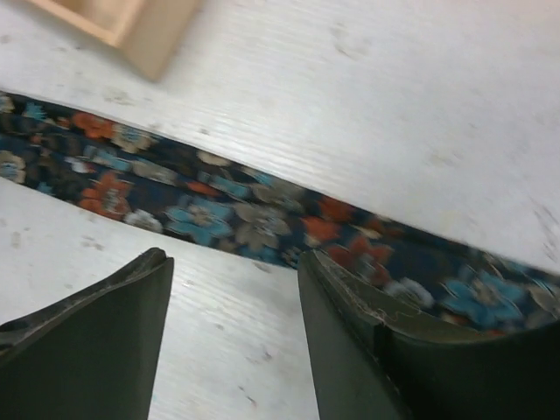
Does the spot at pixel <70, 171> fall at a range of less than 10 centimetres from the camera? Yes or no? No
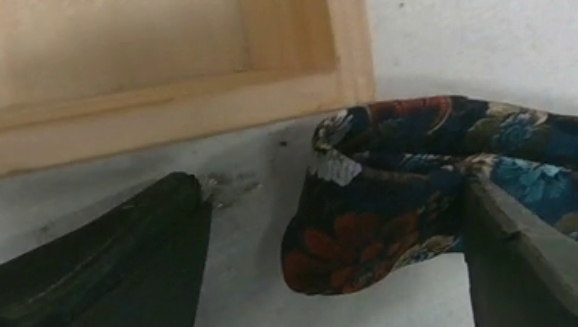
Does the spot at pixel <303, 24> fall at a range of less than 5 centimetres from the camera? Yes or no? No
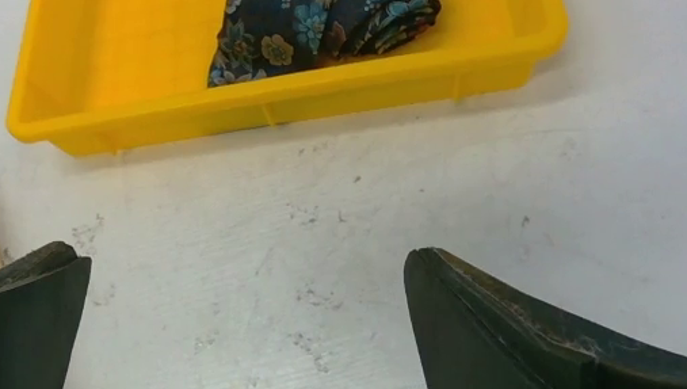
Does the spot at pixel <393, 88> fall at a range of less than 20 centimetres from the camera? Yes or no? No
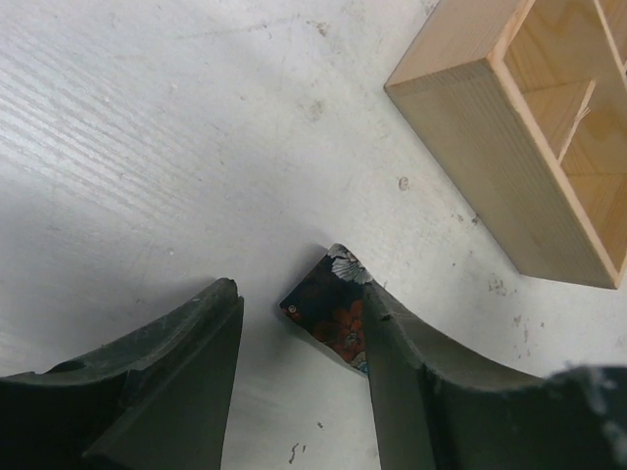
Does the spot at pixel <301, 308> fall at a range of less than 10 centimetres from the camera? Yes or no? No
